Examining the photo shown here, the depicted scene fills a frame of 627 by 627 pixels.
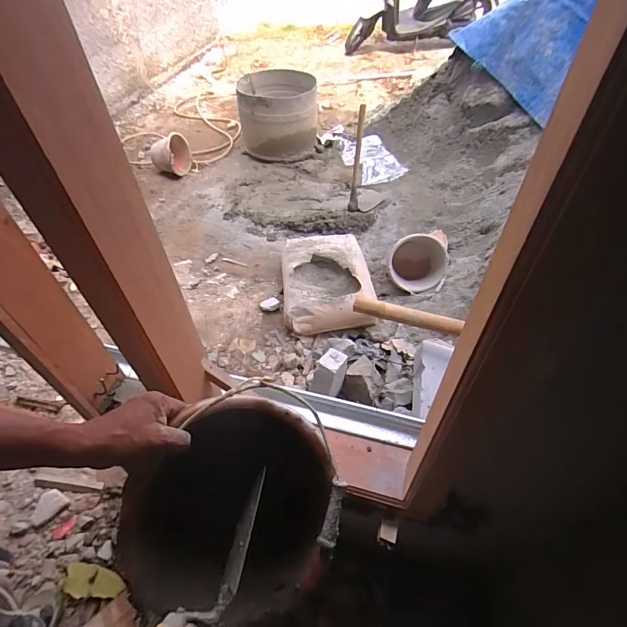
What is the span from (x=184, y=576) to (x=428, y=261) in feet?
5.728

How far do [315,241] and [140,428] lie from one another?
5.483ft

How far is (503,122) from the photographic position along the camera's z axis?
2.141m

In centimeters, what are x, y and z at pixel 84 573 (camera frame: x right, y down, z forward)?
(-64.5, 73.1, 110.0)

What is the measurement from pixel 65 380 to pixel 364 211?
6.803 feet

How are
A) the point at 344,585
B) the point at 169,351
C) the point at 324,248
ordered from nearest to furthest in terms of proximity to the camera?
the point at 169,351, the point at 344,585, the point at 324,248

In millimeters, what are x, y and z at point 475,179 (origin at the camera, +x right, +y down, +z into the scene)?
(937, -774, 2265)

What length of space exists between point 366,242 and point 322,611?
177.5 centimetres

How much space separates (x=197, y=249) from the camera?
7.491ft

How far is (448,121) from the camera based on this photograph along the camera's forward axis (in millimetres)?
2498

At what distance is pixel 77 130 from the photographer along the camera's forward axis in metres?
0.361

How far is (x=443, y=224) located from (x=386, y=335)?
890 mm

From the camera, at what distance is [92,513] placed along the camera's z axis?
1223 millimetres

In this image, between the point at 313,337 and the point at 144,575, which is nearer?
the point at 144,575

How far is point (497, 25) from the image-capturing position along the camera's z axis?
199.6 centimetres

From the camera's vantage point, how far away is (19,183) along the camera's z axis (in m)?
0.354

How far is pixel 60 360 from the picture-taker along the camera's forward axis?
0.696 m

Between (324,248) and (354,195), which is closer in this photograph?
(324,248)

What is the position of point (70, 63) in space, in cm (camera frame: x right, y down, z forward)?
(-21.3, -22.0, 34.3)

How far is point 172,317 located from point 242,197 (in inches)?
91.13

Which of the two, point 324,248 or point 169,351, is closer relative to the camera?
point 169,351

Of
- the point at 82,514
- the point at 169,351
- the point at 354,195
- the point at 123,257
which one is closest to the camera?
the point at 123,257

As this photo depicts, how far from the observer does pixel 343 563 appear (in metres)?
1.019
